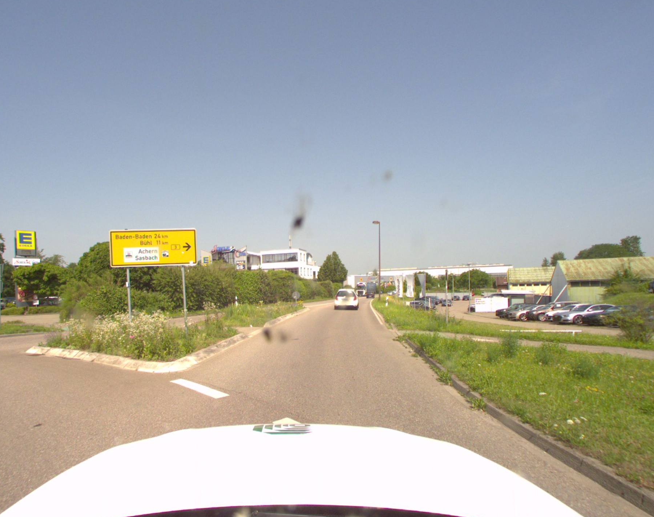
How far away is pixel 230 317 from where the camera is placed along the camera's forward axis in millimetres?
16542

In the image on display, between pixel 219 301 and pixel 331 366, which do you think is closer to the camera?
pixel 331 366

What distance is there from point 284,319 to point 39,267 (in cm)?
2938

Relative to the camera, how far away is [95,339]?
897 cm

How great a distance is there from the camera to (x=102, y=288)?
1912 centimetres

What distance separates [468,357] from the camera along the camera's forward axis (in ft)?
21.7

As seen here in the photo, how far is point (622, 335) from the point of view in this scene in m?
12.6

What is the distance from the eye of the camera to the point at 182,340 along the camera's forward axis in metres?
8.43

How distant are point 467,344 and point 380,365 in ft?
6.45

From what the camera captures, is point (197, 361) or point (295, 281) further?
point (295, 281)

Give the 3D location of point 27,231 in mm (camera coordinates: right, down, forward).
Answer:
(-30799, -2924, 32438)

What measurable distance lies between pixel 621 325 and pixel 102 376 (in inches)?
604

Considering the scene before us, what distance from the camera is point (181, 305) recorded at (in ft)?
77.7

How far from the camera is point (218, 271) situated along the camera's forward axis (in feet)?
92.5

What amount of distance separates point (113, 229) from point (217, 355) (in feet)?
17.5

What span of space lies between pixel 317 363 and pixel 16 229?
4000 cm

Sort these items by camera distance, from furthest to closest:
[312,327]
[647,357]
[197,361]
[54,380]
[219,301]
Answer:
[219,301] → [312,327] → [647,357] → [197,361] → [54,380]

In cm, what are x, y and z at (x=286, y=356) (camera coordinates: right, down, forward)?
(-100, 227, 808)

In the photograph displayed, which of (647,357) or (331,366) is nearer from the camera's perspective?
(331,366)

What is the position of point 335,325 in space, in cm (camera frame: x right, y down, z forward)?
(27, 281, 1484)

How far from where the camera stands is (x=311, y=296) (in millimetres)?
53186

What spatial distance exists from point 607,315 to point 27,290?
4406 cm

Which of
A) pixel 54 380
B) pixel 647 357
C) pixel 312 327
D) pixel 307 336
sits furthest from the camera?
pixel 312 327
